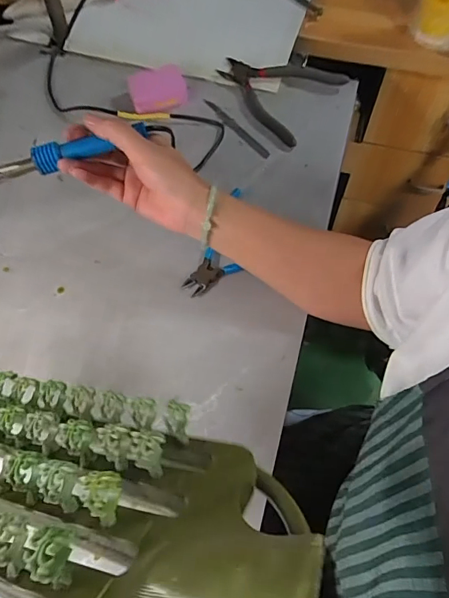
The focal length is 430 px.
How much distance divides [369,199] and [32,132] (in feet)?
2.180

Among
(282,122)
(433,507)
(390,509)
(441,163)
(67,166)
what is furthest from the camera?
(441,163)

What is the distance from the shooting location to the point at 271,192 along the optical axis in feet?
1.804

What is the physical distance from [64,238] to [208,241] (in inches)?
7.83

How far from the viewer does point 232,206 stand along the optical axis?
0.423m

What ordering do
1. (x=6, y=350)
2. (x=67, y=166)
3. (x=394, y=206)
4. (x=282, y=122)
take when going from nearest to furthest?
(x=67, y=166) < (x=6, y=350) < (x=282, y=122) < (x=394, y=206)

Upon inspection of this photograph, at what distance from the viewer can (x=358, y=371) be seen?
4.018 feet

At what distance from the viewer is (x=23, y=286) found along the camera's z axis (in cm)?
49.8

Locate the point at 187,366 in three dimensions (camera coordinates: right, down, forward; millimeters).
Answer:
(-38, 71, 445)

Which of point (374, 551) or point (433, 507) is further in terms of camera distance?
point (374, 551)

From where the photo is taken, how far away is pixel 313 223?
0.552m

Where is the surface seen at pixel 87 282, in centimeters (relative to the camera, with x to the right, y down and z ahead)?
(-15.8, -1.7, 50.0)

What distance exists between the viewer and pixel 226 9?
0.754 m

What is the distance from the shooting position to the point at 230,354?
0.450 m

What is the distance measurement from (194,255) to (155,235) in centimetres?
5.3

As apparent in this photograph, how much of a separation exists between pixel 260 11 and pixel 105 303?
1.918ft

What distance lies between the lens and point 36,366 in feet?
1.482

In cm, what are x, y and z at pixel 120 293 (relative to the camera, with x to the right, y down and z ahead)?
(-11.8, -0.5, 49.4)

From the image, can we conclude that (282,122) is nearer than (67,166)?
No

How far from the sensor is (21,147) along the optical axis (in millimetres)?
600

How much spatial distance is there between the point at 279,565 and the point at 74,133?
0.403m

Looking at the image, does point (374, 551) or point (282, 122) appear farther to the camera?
point (282, 122)

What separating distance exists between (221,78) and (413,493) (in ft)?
1.939
